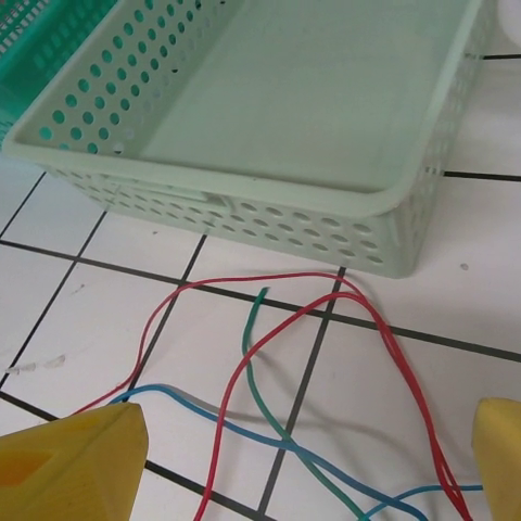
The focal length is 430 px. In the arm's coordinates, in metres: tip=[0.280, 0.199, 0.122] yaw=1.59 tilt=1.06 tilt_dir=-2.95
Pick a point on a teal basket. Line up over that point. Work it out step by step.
Teal basket: at (28, 38)
Going straight down, the gripper lands at: (387, 480)
Error right in the image ≈ -0.177 m
Error up in the image ≈ 0.247 m
Image right, in the arm's axes = (cos(yaw), sin(yaw)) = (cos(1.59), sin(1.59)) = (-0.019, 1.000)
Image up, in the arm's axes = (-sin(yaw), cos(yaw)) = (-1.000, -0.019)
Move = error right × image right + error up × image up = -0.177 × (-0.019, 1.000) + 0.247 × (-1.000, -0.019) = (-0.244, -0.182) m
Target = tip + move = (0.280, 0.199) + (-0.244, -0.182) = (0.036, 0.017) m
Distance to move = √((-0.244)² + (-0.182)²) = 0.304 m
Lined up to begin with (within 0.02 m)? 0.304 ≥ 0.02, so no
